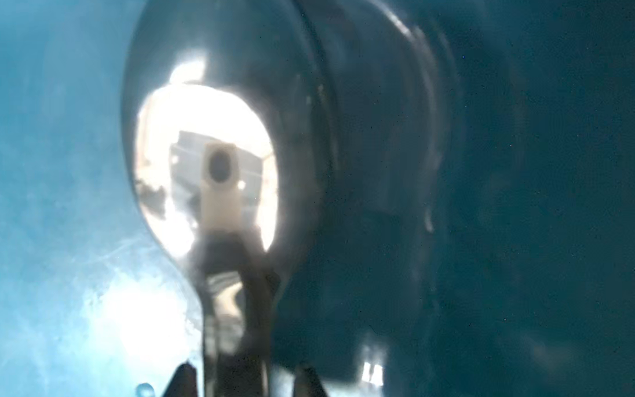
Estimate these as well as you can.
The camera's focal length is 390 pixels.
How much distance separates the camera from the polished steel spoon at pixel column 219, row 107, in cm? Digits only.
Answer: 7.1
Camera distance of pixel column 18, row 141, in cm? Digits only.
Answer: 8.3
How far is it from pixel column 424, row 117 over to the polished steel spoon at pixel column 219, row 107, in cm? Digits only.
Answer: 4.2
